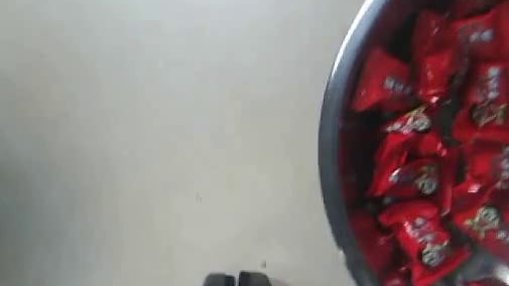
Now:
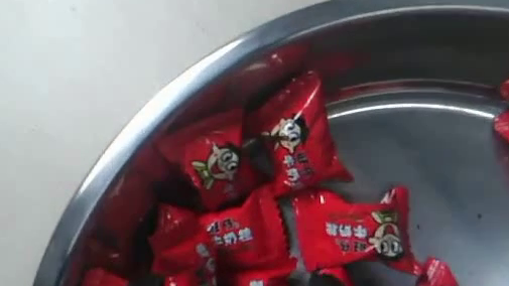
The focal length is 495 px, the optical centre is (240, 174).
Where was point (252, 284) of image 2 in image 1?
[490, 70]
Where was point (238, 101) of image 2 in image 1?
out of view
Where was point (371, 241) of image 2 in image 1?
out of view
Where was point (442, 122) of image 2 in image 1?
out of view
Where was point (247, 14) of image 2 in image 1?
out of view
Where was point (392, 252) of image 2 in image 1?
out of view
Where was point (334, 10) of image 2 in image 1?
out of view
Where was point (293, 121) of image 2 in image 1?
out of view
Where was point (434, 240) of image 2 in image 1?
out of view
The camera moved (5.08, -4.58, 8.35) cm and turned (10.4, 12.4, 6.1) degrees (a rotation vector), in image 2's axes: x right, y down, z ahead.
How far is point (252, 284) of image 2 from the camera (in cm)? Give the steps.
Same point in image 1: (490, 70)
Lens distortion: small
Corrected for the turn = (490, 70) rotated by (-10.4, -12.4, -6.1) degrees = (357, 148)
Parallax in y = 148 - 284 = -136 px
Pixels from centre = 148 - 174 = -26 px
Depth = (focal length * move down - pixels from centre * move ahead) / parallax = (495 * (-4.58) - (-26) * 8.35) / (-136) = (-2267.1 - (-217.1)) / (-136) = -2050 / (-136) = 15.1 cm
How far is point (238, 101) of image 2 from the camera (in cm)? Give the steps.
Same point in image 1: out of view, so can't triangulate
Depth by eye ≈ 15.3 cm
